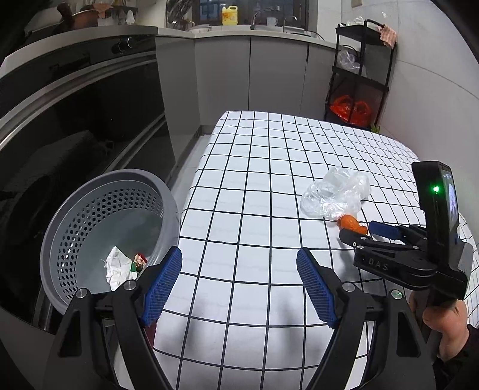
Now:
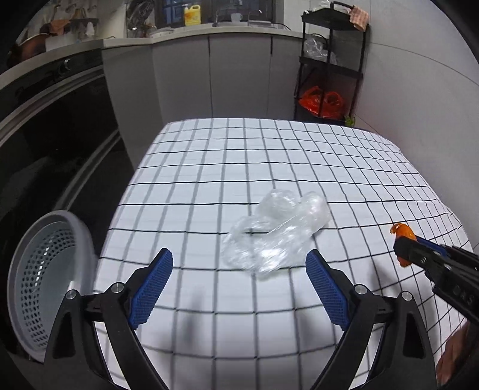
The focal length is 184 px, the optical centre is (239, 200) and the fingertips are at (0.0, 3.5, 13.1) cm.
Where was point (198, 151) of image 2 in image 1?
[262, 137]
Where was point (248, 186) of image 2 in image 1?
[310, 166]
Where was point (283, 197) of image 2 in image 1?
[342, 172]
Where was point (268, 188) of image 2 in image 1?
[324, 169]
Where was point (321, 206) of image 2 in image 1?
[366, 181]
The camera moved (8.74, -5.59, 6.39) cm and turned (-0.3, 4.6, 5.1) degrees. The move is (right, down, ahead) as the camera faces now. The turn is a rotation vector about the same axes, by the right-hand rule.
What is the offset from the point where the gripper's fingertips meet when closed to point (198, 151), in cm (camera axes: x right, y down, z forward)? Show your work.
Same point in image 1: (262, 137)
Lens distortion: too large to triangulate
Depth by eye ≈ 34.3 cm
Right of the camera ≈ -8.0 cm
Down from the camera ≈ -9.5 cm
From the fingertips = (right, down, depth) - fingertips = (-8.0, -9.5, 34.3) - (0.0, 3.5, 13.1) = (-8.0, -13.0, 21.2) cm
Would closing now pinch that exact spot? no
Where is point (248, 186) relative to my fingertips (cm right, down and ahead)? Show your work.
Same point in image 1: (310, 166)
Lens distortion: too large to triangulate
Depth by eye ≈ 27.3 cm
Right of the camera = (x - centre x) * depth / focal length = (248 - 239) * 27.3 / 184 = 1.3 cm
Down from the camera = (y - centre y) * depth / focal length = (186 - 200) * 27.3 / 184 = -2.1 cm
From the fingertips = (right, down, depth) - fingertips = (1.3, -2.1, 27.3) - (0.0, 3.5, 13.1) = (1.3, -5.6, 14.2) cm
Would closing now pinch that exact spot? no
